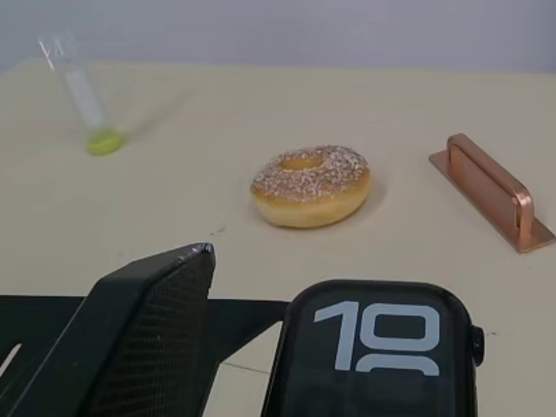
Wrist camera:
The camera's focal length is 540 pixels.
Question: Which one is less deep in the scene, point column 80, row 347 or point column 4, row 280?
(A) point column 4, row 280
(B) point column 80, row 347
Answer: B

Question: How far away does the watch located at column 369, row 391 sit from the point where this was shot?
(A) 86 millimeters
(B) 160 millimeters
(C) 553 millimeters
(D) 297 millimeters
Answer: A

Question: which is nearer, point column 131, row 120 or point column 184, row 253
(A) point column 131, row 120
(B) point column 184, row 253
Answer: B

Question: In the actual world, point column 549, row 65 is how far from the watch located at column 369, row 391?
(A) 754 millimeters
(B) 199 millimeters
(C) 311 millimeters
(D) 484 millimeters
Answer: A

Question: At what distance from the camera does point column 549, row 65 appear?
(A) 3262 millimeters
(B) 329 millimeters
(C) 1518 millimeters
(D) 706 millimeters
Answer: D

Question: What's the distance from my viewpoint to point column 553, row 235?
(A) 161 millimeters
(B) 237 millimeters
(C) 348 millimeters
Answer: C

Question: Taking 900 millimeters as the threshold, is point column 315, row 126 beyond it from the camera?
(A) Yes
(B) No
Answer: B

